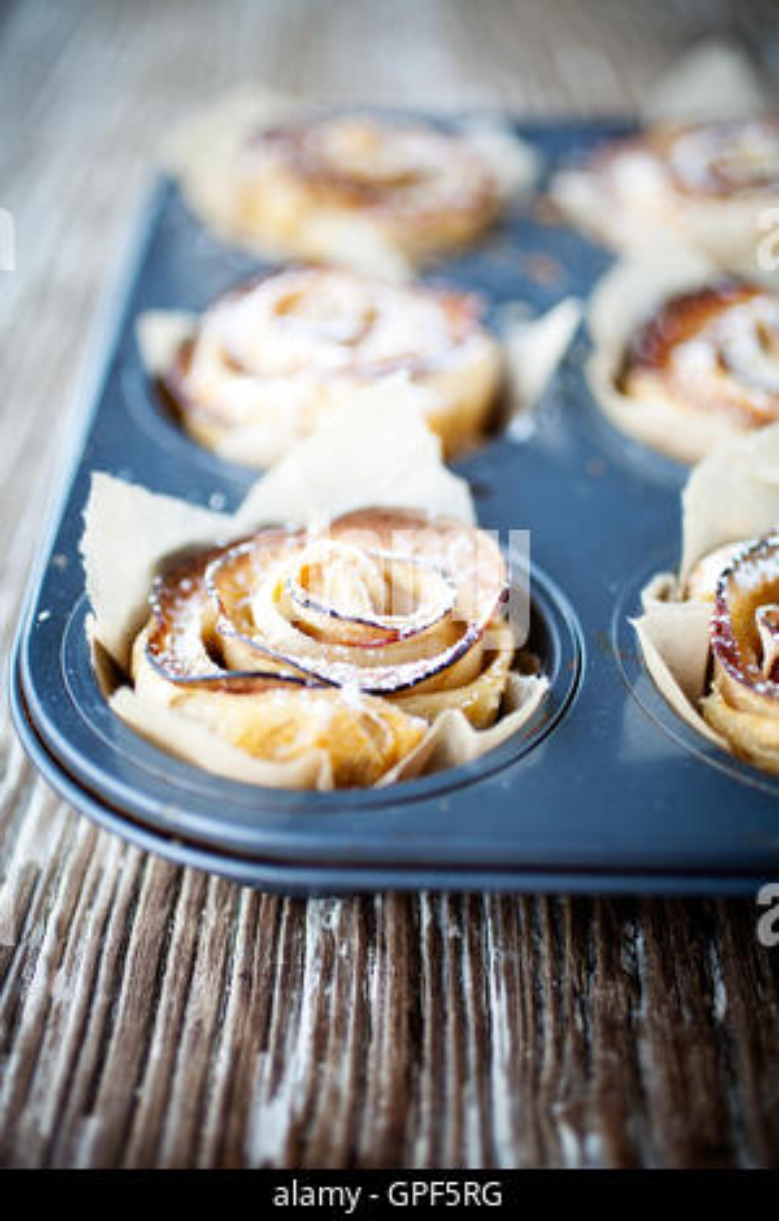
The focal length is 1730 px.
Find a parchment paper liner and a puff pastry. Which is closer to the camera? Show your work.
Parchment paper liner: at (279, 497), depth ≈ 33.4 cm
Puff pastry: at (333, 640), depth ≈ 29.8 cm
Depths: 29.8 < 33.4
Closer to the camera: puff pastry
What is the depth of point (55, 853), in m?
0.31
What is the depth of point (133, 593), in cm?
31.1
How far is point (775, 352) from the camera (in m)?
0.38
